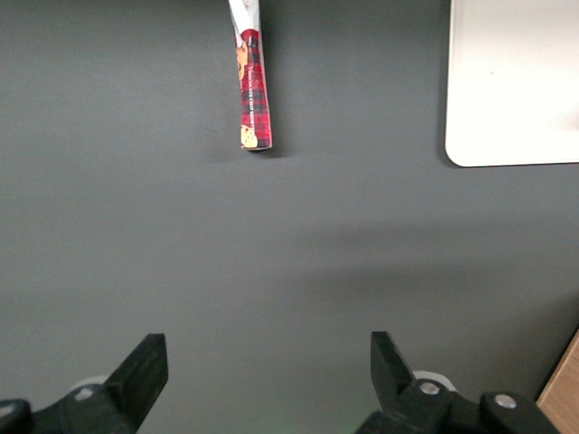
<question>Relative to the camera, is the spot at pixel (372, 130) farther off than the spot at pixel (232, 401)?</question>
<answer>No</answer>
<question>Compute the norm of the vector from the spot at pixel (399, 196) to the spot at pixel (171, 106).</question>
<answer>Straight line: 37.5 cm.</answer>
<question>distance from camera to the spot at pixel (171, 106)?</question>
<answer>52.3 cm from the camera.</answer>
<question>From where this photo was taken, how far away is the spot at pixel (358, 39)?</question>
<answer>About 50.8 cm from the camera.</answer>
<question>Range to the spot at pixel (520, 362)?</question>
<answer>It's roughly 61.6 cm from the lens.</answer>
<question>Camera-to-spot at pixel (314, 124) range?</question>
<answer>53.3 cm from the camera.</answer>
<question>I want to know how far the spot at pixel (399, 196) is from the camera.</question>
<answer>55.1 cm.</answer>
